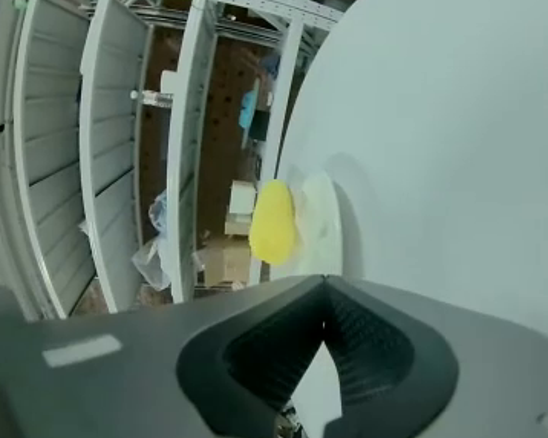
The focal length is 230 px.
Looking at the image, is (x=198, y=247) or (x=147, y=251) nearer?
(x=147, y=251)

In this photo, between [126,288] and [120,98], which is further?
[126,288]

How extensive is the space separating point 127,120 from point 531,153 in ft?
5.371

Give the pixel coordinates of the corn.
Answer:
(273,224)

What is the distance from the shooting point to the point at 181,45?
119.0 centimetres

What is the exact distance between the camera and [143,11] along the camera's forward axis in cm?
98.9

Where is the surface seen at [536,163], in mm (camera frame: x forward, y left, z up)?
(46, -87, 13)

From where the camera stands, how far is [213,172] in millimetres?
1619

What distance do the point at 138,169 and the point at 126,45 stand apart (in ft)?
2.580

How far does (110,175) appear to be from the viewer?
3.922 feet

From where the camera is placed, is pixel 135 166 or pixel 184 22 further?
pixel 135 166

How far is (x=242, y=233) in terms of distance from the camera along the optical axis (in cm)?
125.4

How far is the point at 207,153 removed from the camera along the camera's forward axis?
1.550 meters

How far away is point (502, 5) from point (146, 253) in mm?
1493

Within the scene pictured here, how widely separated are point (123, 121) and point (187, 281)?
3.289 feet

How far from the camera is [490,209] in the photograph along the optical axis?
0.069 meters

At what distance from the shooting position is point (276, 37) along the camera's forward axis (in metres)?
1.150

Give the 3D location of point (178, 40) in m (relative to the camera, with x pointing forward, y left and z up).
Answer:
(1.173, 0.662, 1.060)
